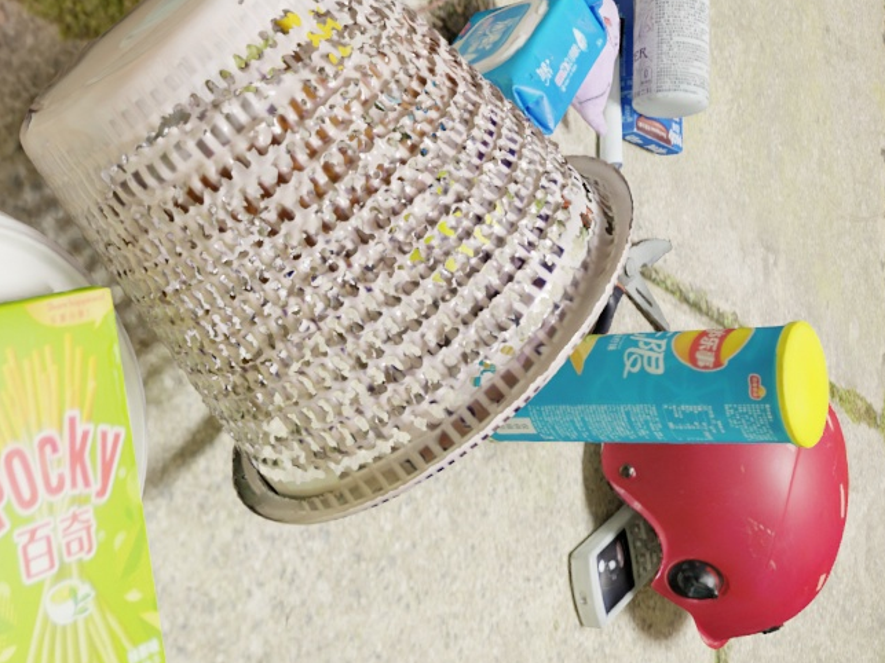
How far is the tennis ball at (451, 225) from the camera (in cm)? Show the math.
Opposite edges: (453, 182), (405, 263)
Physical span parallel to the image plane ≈ 5.6 cm
Apparent span = √((453 − 405)² + (263 − 182)²) = 94 px
Focal length ≈ 1260 px
Depth = focal length × physical span / apparent span = 1260 × 5.6 / 94 = 75.1 cm
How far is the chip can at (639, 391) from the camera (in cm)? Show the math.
Opposite edges: (496, 429), (821, 436)
Physical span parallel to the image plane ≈ 19.8 cm
Apparent span = √((821 − 496)² + (436 − 429)²) = 325 px
Depth = focal length × physical span / apparent span = 1260 × 19.8 / 325 = 76.8 cm
